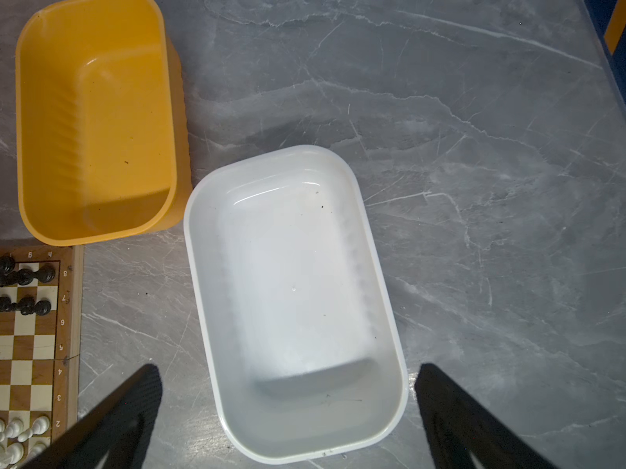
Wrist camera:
Camera distance of the point at (x=424, y=153) in centimeters? No need to be exact. Just the number. -> 31
What distance separates the point at (x=270, y=131) from the camera in centimeters? No need to be exact. Just the number. -> 31
From the viewpoint of this shot, is the point at (x=242, y=316) under 40 centimeters away? Answer yes or no. -> Yes
Can you measure the point at (x=218, y=340) to the point at (x=270, y=131) in centimeters? No need to be exact. Just the number. -> 22
Check whether the distance from the camera to the point at (x=218, y=340) exceeds 40 centimeters. Answer yes or no. -> No
Report the depth value at the point at (x=484, y=43). (in centimeters) No need to be exact. Just the number. -> 32
